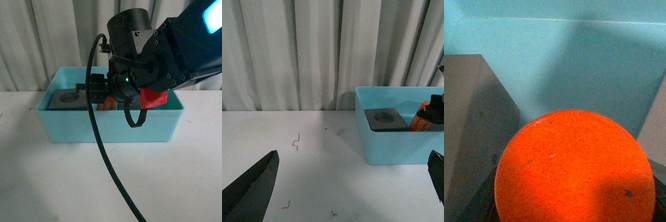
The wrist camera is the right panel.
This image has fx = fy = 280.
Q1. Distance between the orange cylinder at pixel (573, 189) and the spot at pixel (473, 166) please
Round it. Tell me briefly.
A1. The orange cylinder at pixel (573, 189) and the spot at pixel (473, 166) are 9 cm apart.

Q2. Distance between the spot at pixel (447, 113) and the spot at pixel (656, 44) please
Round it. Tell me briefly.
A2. The spot at pixel (447, 113) and the spot at pixel (656, 44) are 18 cm apart.

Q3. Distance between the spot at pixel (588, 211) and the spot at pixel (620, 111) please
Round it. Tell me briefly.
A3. The spot at pixel (588, 211) and the spot at pixel (620, 111) are 16 cm apart.

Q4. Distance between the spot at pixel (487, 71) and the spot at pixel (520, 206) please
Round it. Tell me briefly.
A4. The spot at pixel (487, 71) and the spot at pixel (520, 206) are 11 cm apart.

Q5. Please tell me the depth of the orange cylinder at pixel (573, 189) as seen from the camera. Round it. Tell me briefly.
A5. In camera coordinates, the orange cylinder at pixel (573, 189) has a depth of 8 cm.

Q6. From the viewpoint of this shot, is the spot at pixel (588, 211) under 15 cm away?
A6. Yes.

